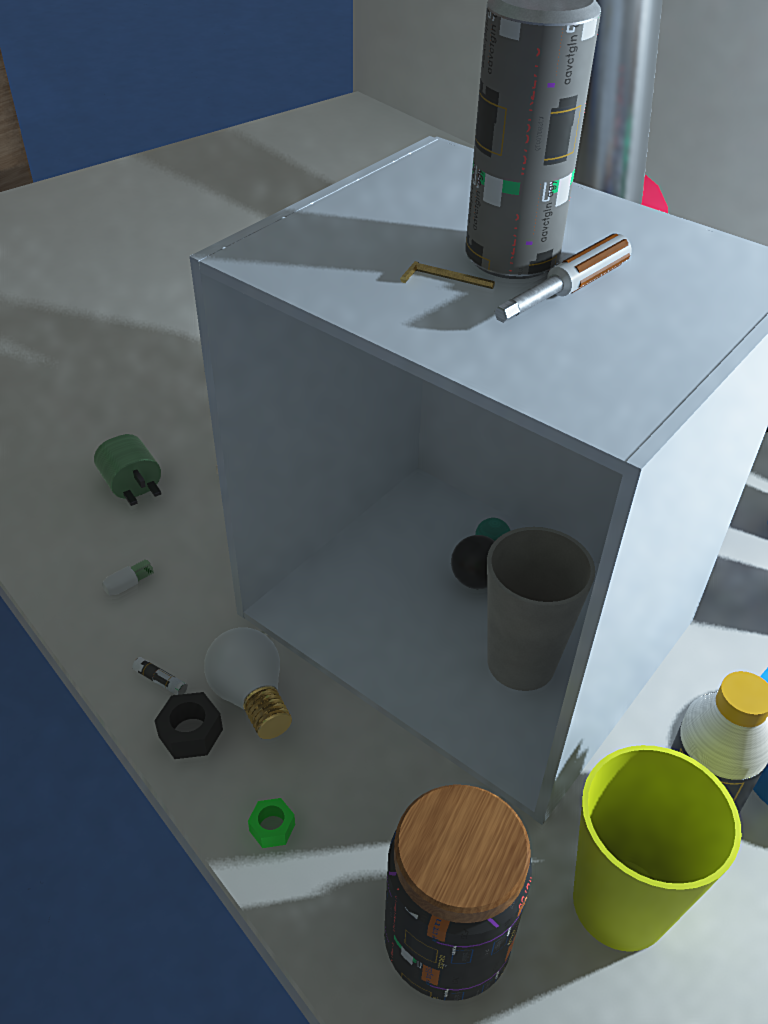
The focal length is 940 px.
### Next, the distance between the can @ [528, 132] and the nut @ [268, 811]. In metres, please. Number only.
0.431

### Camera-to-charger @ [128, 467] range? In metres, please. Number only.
0.803

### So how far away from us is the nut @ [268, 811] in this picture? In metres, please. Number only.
0.606

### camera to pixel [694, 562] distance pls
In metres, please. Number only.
0.619

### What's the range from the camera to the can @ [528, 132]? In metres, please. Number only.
0.453

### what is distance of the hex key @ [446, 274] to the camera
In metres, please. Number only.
0.509

